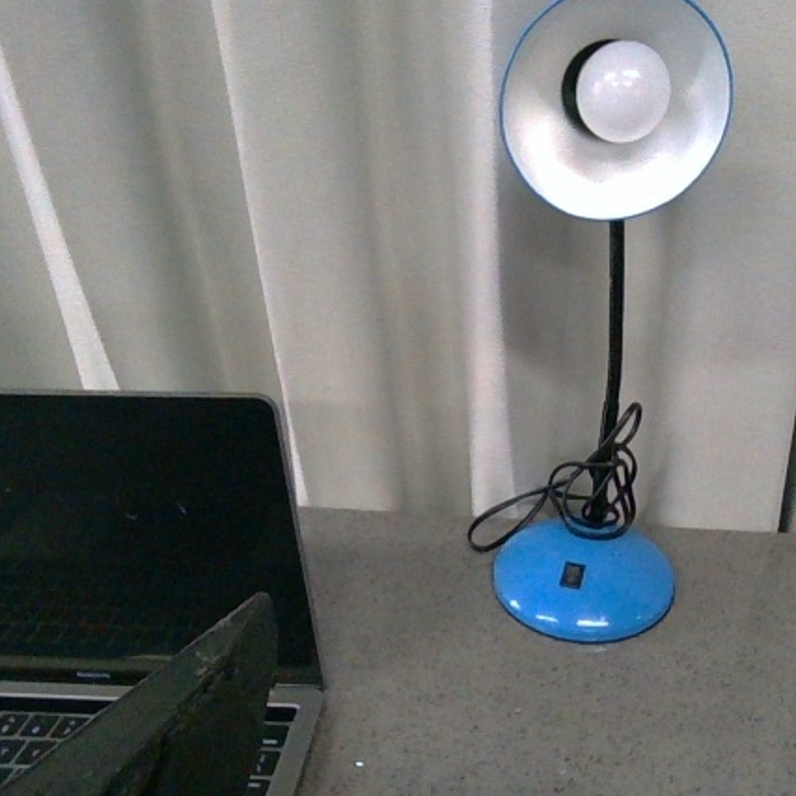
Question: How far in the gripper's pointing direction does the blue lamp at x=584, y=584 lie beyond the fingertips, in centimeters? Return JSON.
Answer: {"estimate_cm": 34}

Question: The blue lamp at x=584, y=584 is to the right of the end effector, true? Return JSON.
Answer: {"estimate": true}

